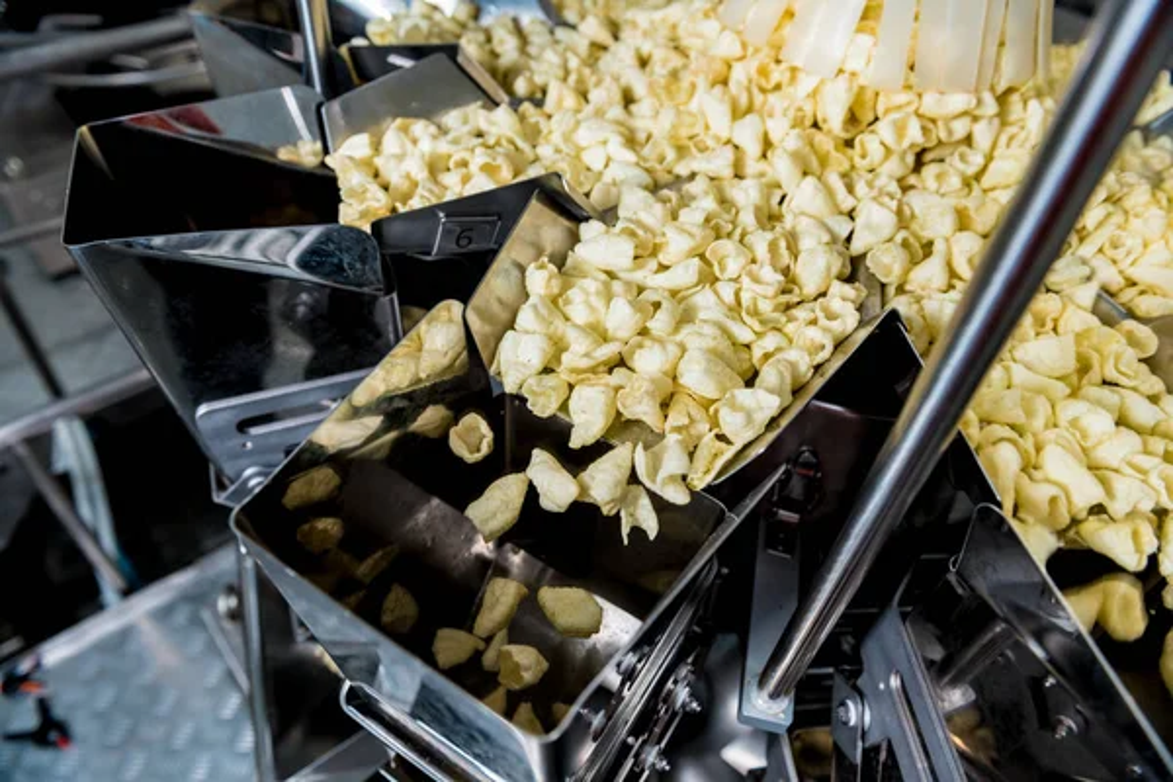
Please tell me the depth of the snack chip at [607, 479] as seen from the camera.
roughly 462 millimeters
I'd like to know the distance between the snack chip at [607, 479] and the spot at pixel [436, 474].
roughly 88 millimeters
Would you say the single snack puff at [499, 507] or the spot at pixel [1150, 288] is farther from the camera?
the spot at pixel [1150, 288]
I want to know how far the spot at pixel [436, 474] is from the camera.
roughly 477 millimeters
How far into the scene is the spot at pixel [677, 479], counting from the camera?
roughly 463 millimeters
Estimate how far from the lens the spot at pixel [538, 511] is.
roughly 472 millimeters
